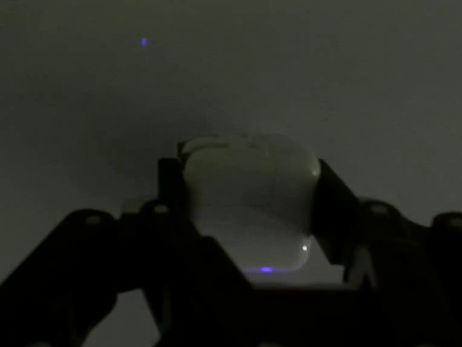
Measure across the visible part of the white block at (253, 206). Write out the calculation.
Physical size ≈ 4.8 cm
Edge pixels: (250, 135), (257, 273)
Apparent size = sqrt((257 - 250)^2 + (273 - 135)^2) = 138 px
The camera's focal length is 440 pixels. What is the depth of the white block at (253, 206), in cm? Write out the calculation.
Distance = focal length * physical size / apparent size = 440 * 4.8 / 138 = 15.3 cm
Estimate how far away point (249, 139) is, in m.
0.156
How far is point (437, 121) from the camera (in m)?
0.186
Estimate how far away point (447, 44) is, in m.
0.180
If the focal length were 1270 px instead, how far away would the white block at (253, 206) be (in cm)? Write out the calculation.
Distance = focal length * physical size / apparent size = 1270 * 4.8 / 138 = 44.2 cm
